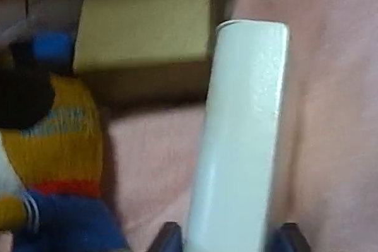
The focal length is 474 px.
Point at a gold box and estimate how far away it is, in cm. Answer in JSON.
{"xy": [145, 25], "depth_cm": 19.2}
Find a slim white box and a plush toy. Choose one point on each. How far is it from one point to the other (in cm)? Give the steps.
Slim white box: pixel (246, 139), depth ≈ 13.2 cm
Plush toy: pixel (56, 139), depth ≈ 17.3 cm
Gap across the image ≈ 7.1 cm
Depth gap = 17.3 − 13.2 = 4.1 cm
Total distance = √(gap across the image² + depth gap²) = √(7.1² + 4.1²) = 8.2 cm
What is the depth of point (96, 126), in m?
0.193
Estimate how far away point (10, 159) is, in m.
0.162
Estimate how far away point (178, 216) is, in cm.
18.9
